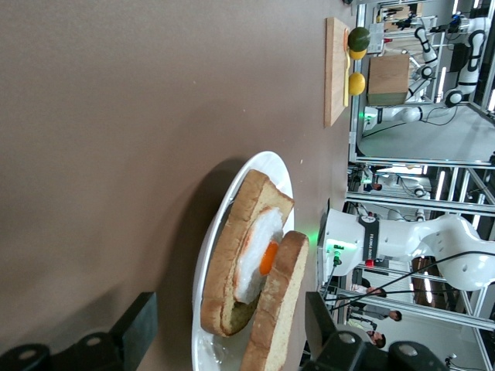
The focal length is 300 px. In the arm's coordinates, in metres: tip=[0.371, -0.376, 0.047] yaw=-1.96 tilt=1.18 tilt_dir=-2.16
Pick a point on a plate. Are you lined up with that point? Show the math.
Plate: at (203, 270)
Going straight down, the gripper lands at: (149, 280)
Error right in the picture ≈ 0.005 m
Error up in the picture ≈ 0.013 m
Picture right, in the arm's axes = (cos(yaw), sin(yaw)) = (cos(-1.96), sin(-1.96)) = (-0.379, -0.925)
Picture up, in the arm's axes = (-sin(yaw), cos(yaw)) = (0.925, -0.379)
Move = error right × picture right + error up × picture up = 0.005 × (-0.379, -0.925) + 0.013 × (0.925, -0.379) = (0.010, -0.010) m
New position = tip + move = (0.371, -0.376) + (0.010, -0.010) = (0.381, -0.386) m
Length of the move = √(0.010² + (-0.010)²) = 0.014 m
Lined up (within 0.02 m)? 0.014 < 0.02, so yes
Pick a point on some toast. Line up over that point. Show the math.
Toast: at (232, 247)
Going straight down, the gripper lands at: (149, 280)
Error right in the picture ≈ 0.062 m
Error up in the picture ≈ -0.001 m
Picture right, in the arm's axes = (cos(yaw), sin(yaw)) = (cos(-1.96), sin(-1.96)) = (-0.379, -0.925)
Picture up, in the arm's axes = (-sin(yaw), cos(yaw)) = (0.925, -0.379)
Move = error right × picture right + error up × picture up = 0.062 × (-0.379, -0.925) + (-0.001) × (0.925, -0.379) = (-0.024, -0.057) m
New position = tip + move = (0.371, -0.376) + (-0.024, -0.057) = (0.347, -0.433) m
Length of the move = √((-0.024)² + (-0.057)²) = 0.062 m
Lined up already (within 0.02 m)? 0.062 ≥ 0.02, so no
